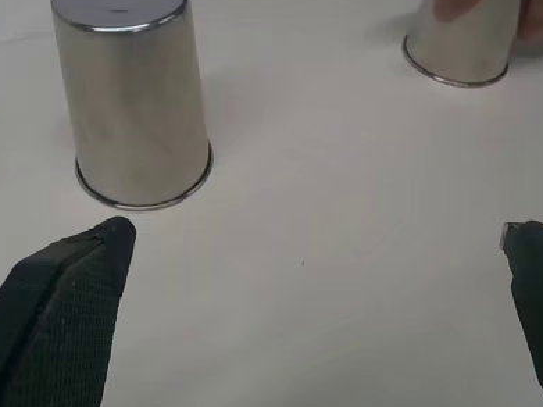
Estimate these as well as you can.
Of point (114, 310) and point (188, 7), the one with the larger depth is point (188, 7).
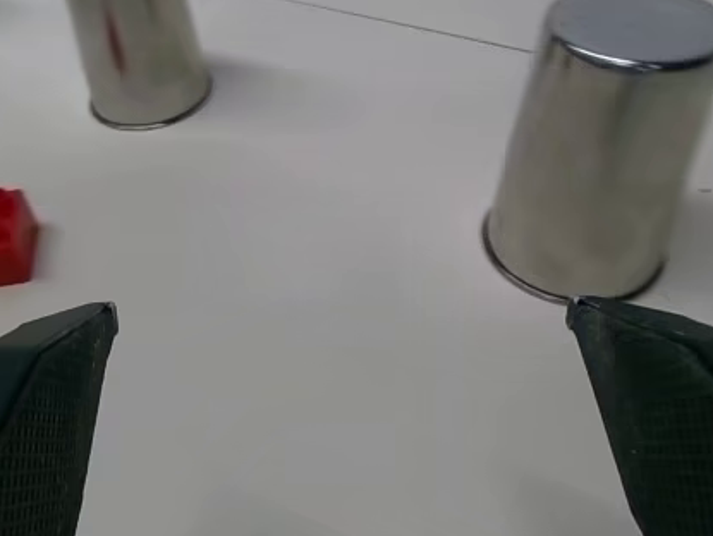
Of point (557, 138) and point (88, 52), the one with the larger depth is point (88, 52).
